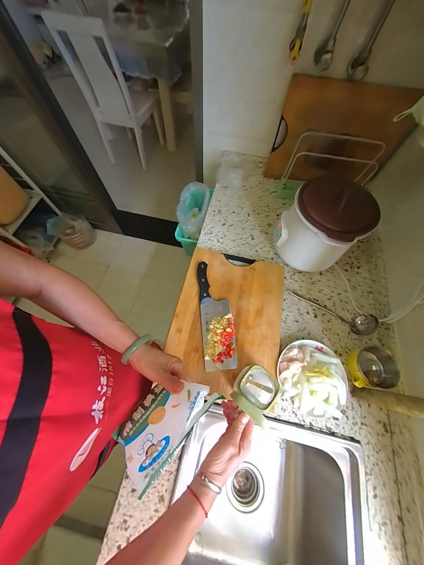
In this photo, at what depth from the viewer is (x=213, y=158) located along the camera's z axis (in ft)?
2.690

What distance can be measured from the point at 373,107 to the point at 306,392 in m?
0.829

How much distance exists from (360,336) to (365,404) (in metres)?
0.170

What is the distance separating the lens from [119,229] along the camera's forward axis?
5.050 feet

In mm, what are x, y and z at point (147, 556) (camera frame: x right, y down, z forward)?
(-76, 323, 224)

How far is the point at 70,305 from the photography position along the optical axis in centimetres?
33.0

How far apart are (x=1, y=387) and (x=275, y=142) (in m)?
0.924

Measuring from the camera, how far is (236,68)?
2.181 feet

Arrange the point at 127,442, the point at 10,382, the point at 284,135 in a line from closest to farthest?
1. the point at 10,382
2. the point at 127,442
3. the point at 284,135

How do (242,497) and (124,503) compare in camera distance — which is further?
(242,497)

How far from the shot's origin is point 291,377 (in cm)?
46.1

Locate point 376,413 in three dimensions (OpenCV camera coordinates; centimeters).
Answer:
(40.2, 32.1, 46.6)

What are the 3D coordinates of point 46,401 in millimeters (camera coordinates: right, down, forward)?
(-183, 132, 212)

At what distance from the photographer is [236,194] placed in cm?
75.0

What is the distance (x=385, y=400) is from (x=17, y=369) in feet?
1.983

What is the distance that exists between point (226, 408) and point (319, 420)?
0.244m

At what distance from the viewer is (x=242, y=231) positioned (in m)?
0.679

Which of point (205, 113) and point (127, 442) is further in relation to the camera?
point (205, 113)

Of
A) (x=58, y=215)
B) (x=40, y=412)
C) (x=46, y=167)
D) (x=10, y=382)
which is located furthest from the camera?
(x=58, y=215)

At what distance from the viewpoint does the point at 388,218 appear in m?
0.616

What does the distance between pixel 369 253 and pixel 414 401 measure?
46.6cm

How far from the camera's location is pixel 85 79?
4.500 feet

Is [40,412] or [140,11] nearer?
[40,412]
